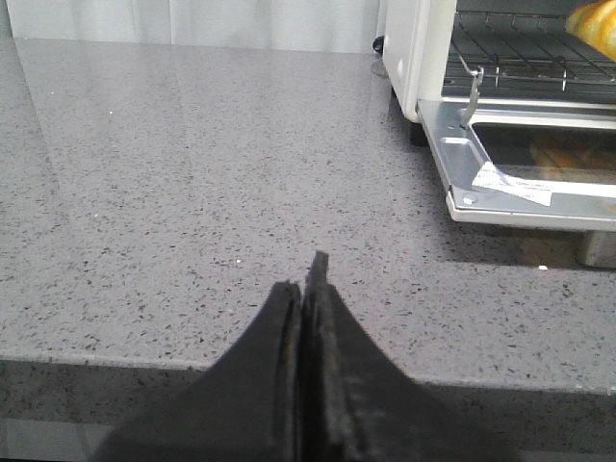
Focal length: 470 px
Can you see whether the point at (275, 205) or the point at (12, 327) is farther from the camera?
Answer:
Between the point at (275, 205) and the point at (12, 327), the greater distance from the camera belongs to the point at (275, 205).
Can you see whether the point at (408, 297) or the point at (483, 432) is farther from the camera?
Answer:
Between the point at (408, 297) and the point at (483, 432), the greater distance from the camera belongs to the point at (408, 297).
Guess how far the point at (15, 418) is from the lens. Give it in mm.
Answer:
Along the camera's viewing axis, the point at (15, 418) is 197 millimeters out.
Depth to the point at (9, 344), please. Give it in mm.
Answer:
The camera sees the point at (9, 344) at a depth of 193 millimeters.
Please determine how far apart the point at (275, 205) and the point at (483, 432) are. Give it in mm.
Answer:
The real-world distance between the point at (275, 205) and the point at (483, 432) is approximately 244 millimeters.
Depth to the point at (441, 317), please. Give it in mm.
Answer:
From the look of it, the point at (441, 317) is 213 millimeters from the camera.
